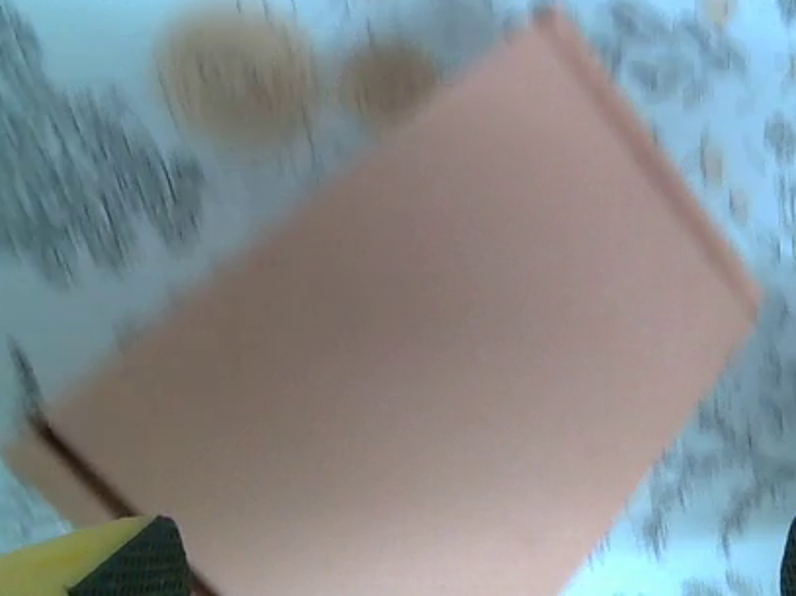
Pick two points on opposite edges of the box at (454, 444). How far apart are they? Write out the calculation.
Actual span ≈ 9.9 cm
Opposite edges: (278, 228), (566, 581)
Span in the image = √((566 - 278)² + (581 - 228)²) = 456 px
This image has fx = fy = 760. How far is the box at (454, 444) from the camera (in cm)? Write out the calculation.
Distance = focal length × actual span / span in the image = 760 × 9.9 / 456 = 16.5 cm
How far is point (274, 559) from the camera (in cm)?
14.1
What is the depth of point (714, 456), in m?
0.25
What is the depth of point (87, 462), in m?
0.13
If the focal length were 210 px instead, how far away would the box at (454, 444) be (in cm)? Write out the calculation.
Distance = focal length × actual span / span in the image = 210 × 9.9 / 456 = 4.6 cm
